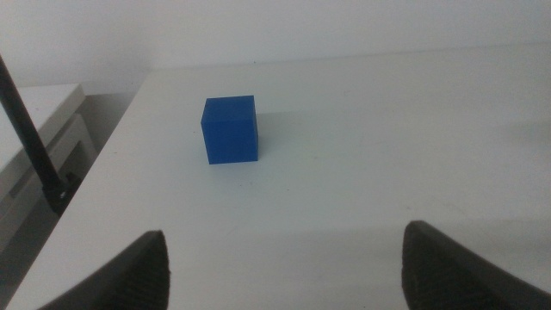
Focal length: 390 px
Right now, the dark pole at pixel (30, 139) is 14.8 in from the gripper tips.
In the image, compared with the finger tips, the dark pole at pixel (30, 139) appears higher.
